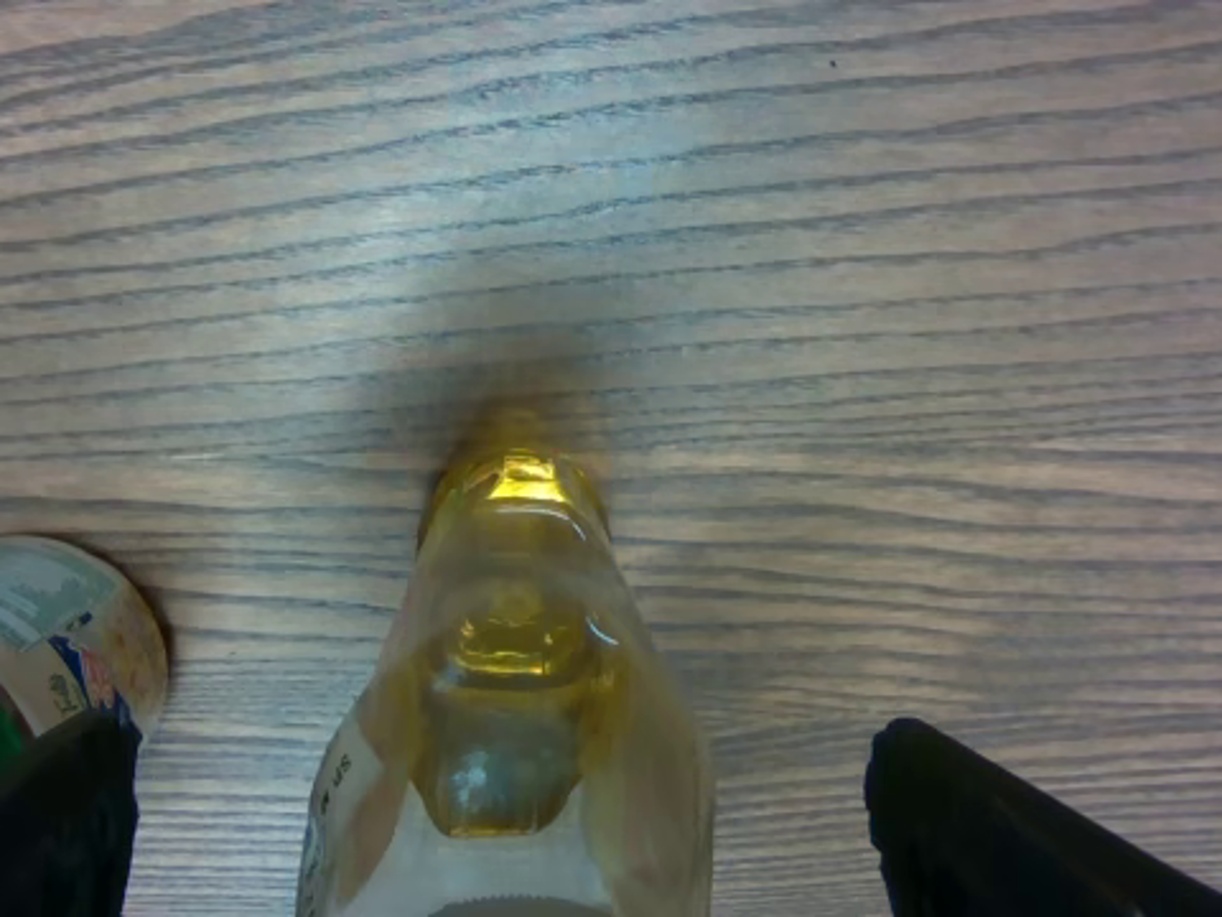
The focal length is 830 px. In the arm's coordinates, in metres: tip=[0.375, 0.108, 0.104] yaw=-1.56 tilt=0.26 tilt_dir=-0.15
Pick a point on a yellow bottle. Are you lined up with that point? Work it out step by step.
Yellow bottle: at (518, 689)
Spot straight below the gripper: (505, 520)
Offset right in the picture ≈ -0.001 m
Offset up in the picture ≈ 0.014 m, after correcting for the viewing angle (in raw pixels, the point is below the landing spot)
Picture right, in the arm's axes = (cos(yaw), sin(yaw)) = (cos(-1.56), sin(-1.56)) = (0.011, -1.000)
Picture up, in the arm's axes = (-sin(yaw), cos(yaw)) = (1.000, 0.011)
Move = offset right × picture right + offset up × picture up = -0.001 × (0.011, -1.000) + 0.014 × (1.000, 0.011) = (0.014, 0.001) m
Target = tip + move = (0.375, 0.108) + (0.014, 0.001) = (0.389, 0.109) m
Length of the move = √(0.014² + 0.001²) = 0.014 m
Lined up (within 0.02 m)? 0.014 < 0.02, so yes
